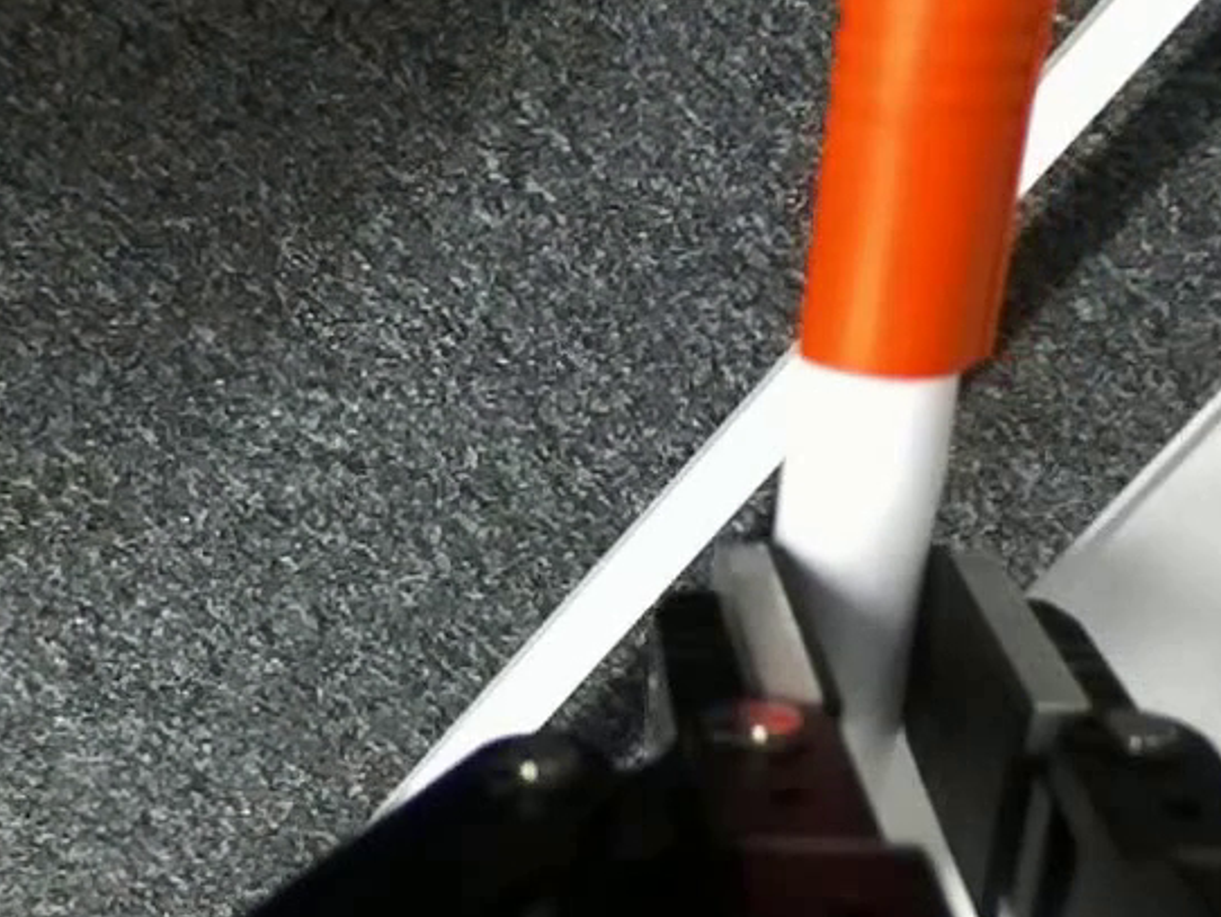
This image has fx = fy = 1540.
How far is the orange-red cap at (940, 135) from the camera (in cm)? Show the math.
Real size ≈ 1.9 cm
Edges: (827, 120), (1023, 146)
Size in the image = √((1023 - 827)² + (146 - 120)²) = 198 px
Distance from the camera = focal length · real size / size in the image = 1540 · 1.9 / 198 = 14.8 cm
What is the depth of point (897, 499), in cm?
16.4
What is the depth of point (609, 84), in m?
0.813
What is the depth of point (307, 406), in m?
0.857
